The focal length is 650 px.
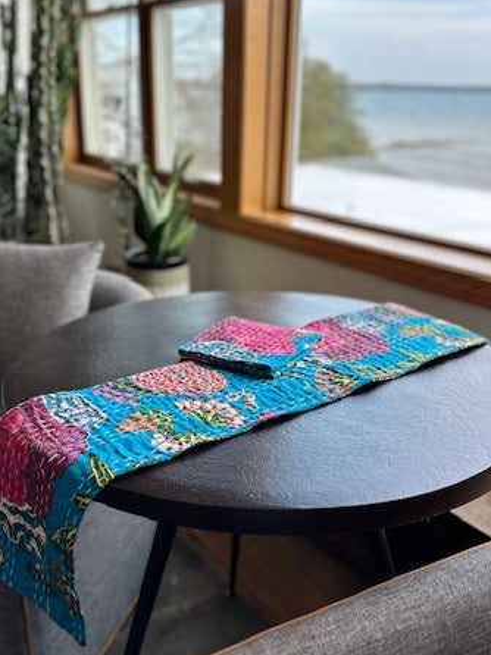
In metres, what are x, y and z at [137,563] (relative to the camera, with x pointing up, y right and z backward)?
(-0.53, -0.24, -1.45)

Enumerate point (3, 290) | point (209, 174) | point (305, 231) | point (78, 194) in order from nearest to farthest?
1. point (3, 290)
2. point (305, 231)
3. point (209, 174)
4. point (78, 194)

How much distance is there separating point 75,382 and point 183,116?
208 centimetres

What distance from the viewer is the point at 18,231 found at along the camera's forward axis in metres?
3.02

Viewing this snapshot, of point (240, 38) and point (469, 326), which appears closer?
point (469, 326)

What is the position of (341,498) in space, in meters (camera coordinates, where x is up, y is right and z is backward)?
(-0.19, 0.11, -0.74)

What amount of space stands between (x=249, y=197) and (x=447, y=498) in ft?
5.40

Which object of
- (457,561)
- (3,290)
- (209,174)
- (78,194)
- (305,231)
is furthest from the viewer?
(78,194)

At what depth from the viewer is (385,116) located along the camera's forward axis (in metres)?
2.08

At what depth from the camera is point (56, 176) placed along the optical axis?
295cm

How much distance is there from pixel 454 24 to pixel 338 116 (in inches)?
19.8

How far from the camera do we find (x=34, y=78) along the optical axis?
108 inches

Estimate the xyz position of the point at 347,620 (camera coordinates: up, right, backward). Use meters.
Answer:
(-0.29, 0.10, -0.65)

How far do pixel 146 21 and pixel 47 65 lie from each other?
469 millimetres

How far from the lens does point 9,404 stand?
98 centimetres

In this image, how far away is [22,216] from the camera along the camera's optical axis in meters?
3.06

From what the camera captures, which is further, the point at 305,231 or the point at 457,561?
the point at 305,231

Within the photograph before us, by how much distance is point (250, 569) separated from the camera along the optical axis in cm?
171

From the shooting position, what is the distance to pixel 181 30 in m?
2.72

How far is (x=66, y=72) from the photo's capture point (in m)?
2.85

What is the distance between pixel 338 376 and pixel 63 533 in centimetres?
46

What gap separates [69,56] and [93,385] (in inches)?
90.5

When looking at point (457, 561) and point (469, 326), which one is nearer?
point (457, 561)
